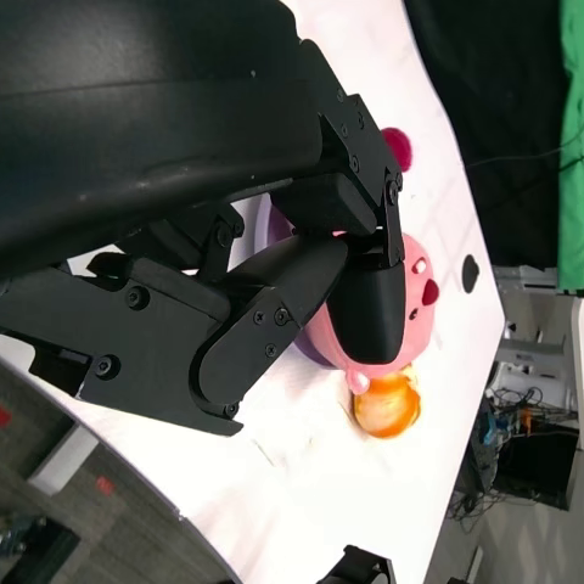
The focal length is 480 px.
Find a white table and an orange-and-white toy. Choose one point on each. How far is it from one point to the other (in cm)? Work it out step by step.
White table: pixel (301, 476), depth ≈ 44.0 cm
Orange-and-white toy: pixel (385, 408), depth ≈ 48.9 cm
Difference in the image plane ≈ 9.7 cm
Depth difference = 48.9 − 44.0 = 4.9 cm
Distance = √(difference in the image plane² + depth difference²) = √(9.7² + 4.9²) = 10.9 cm
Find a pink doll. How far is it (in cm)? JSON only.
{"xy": [421, 305], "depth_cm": 37.3}
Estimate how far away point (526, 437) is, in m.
2.767
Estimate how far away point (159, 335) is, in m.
0.089
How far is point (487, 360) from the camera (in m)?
0.856
